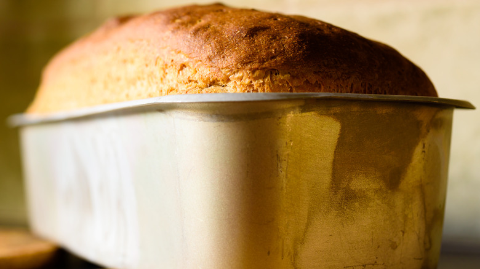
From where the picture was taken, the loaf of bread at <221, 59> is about 0.25 m away.
